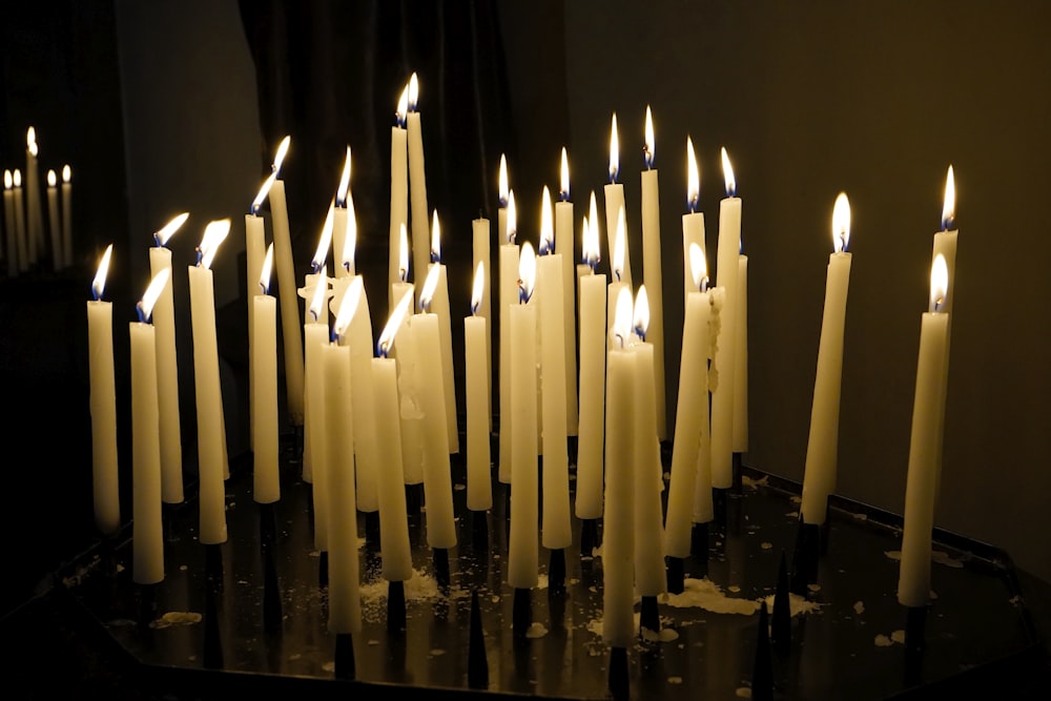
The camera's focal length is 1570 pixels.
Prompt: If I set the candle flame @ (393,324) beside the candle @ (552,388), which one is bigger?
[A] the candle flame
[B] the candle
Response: B

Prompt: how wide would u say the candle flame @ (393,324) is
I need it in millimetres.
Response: 10mm.

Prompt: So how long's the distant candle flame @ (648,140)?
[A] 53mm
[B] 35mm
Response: A

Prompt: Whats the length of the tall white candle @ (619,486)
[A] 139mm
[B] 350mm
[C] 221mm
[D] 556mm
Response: C

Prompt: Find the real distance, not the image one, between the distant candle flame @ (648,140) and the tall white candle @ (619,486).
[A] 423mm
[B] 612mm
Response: A

